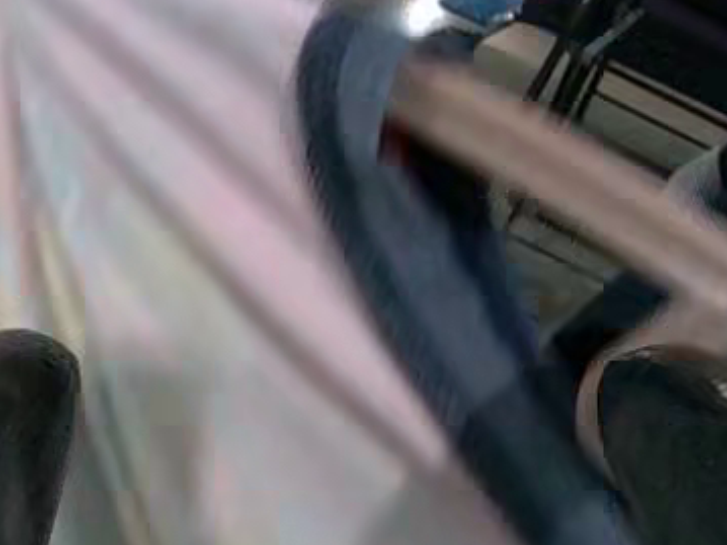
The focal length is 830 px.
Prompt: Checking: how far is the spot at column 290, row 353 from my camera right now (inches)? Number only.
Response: 5.6

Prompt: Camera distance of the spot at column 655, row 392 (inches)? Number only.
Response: 3.7

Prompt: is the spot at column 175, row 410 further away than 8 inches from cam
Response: no

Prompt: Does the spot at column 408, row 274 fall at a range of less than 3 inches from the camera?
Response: no

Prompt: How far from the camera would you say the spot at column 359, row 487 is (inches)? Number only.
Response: 5.5

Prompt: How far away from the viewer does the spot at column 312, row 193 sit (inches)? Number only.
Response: 5.5

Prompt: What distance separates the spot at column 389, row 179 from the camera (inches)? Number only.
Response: 5.4

